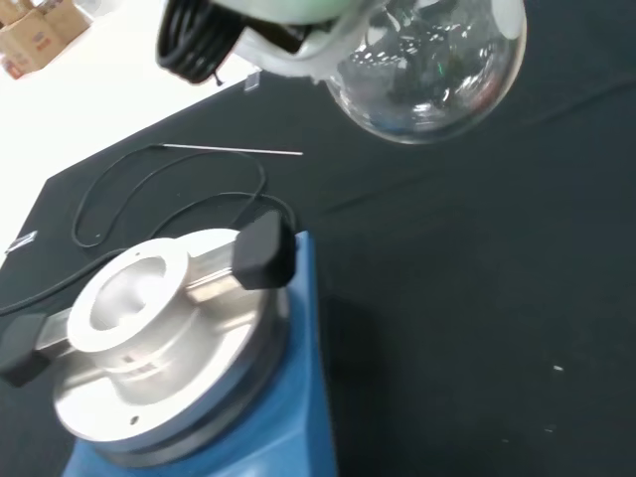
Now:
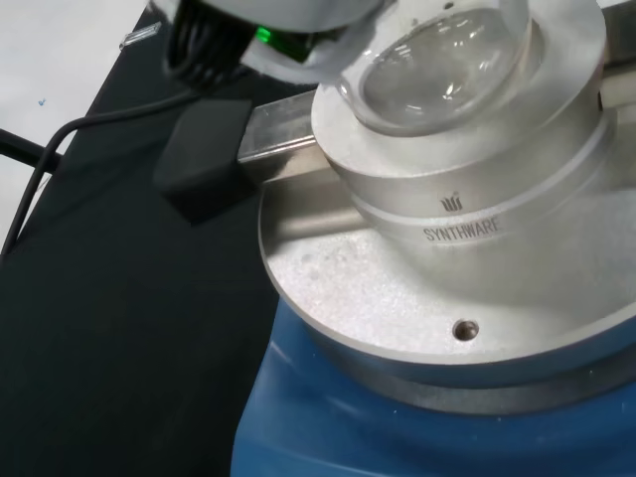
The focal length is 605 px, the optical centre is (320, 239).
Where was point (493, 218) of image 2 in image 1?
[150, 362]
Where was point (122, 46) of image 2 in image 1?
[7, 252]
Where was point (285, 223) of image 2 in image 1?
[68, 379]
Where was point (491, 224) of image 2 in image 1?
[150, 365]
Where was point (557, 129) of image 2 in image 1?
[165, 319]
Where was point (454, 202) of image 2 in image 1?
[128, 358]
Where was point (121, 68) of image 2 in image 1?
[4, 271]
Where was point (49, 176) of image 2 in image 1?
out of view
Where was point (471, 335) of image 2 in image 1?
[140, 421]
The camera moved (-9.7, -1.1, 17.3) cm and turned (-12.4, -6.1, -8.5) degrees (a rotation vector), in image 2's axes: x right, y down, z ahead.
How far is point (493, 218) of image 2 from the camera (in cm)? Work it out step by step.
In image 1: (150, 362)
Lens distortion: small
Without the rotation = (150, 362) rotated by (12.4, 6.1, 8.5) degrees = (214, 208)
Shift in x = 214 − 493 = -279 px
Pixels from centre = 214 − 320 = -106 px
Depth = (focal length × move right − pixels from centre × move ahead) ÷ shift = (605 × (-9.7) − (-106) × 17.3) ÷ (-279) = (-5868.5 − (-1833.8)) ÷ (-279) = -4034.7 ÷ (-279) = 14.5 cm
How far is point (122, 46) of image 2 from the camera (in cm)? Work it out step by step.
In image 1: (7, 252)
Lens distortion: small
Without the rotation = (7, 252) rotated by (12.4, 6.1, 8.5) degrees = (89, 81)
Shift in y = 81 − 46 = 35 px
Pixels from centre = 81 − 239 = -158 px
Depth = (focal length × move down − pixels from centre × move ahead) ÷ shift = (605 × (-1.1) − (-158) × 17.3) ÷ 35 = (-665.5 − (-2733.4)) ÷ 35 = 2067.9 ÷ 35 = 59.1 cm
